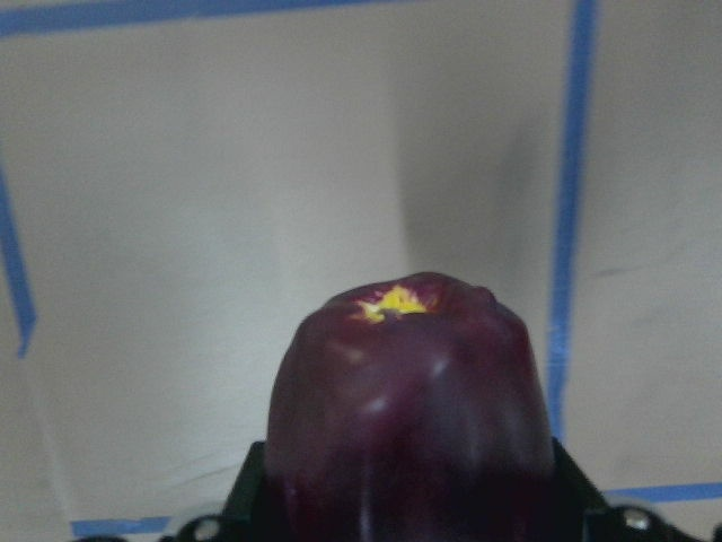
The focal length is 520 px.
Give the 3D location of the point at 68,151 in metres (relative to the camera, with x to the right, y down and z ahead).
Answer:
(-0.122, -0.049, 0.216)

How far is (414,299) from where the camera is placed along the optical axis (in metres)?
0.14

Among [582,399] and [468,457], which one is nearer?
[468,457]

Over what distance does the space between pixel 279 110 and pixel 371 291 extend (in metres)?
0.11

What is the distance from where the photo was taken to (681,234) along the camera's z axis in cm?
22.3

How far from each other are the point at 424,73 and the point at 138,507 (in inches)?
9.86

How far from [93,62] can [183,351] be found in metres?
0.13

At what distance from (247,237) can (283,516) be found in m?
0.14

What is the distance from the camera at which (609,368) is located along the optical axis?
0.794 ft

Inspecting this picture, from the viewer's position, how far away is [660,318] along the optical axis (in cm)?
23.5

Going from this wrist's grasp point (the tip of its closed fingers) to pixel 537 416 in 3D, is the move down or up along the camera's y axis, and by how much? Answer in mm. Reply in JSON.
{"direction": "up", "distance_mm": 20}

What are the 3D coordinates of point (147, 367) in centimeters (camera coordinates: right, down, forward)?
(-10.1, 4.5, 24.5)

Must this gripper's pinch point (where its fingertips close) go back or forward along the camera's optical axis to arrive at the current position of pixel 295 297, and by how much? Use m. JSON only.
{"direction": "forward", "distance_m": 0.074}

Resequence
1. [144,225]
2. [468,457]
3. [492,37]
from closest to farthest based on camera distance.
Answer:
1. [468,457]
2. [492,37]
3. [144,225]

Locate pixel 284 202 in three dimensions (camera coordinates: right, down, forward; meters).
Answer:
(-0.033, -0.029, 0.222)

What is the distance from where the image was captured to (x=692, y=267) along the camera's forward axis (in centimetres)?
22.7

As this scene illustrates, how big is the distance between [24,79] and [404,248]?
0.551ft

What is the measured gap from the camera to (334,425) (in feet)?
0.36

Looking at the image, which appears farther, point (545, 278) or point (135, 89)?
point (545, 278)

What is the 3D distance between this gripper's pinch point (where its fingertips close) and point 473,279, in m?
0.10

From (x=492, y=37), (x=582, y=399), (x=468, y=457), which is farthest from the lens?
(x=582, y=399)

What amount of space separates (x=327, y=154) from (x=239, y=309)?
80 millimetres

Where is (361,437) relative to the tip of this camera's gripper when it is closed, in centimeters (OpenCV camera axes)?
(-1.2, -2.3, -5.1)

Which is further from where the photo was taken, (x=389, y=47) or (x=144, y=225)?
(x=144, y=225)

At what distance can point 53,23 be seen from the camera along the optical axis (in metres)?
0.20

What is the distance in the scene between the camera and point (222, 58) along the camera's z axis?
205mm

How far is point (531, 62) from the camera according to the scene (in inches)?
8.05
